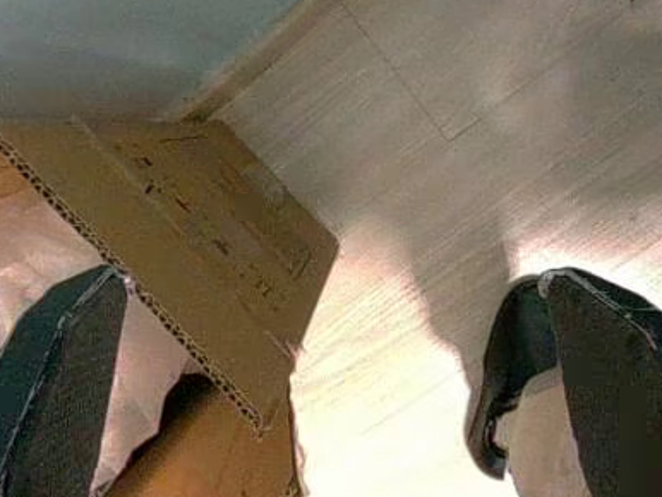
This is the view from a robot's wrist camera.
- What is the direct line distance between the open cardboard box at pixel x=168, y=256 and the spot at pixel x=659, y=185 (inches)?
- Best guess: 19.2 inches.
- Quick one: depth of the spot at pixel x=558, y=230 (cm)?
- 65.1 centimeters.
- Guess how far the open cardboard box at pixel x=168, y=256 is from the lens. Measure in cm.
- 31.3 centimeters, roughly.
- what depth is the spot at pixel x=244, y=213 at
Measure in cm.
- That's 47.4 centimeters.
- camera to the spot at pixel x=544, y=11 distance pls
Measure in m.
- Somewhere near 0.620 meters.
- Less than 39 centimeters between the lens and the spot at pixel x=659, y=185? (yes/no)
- No.
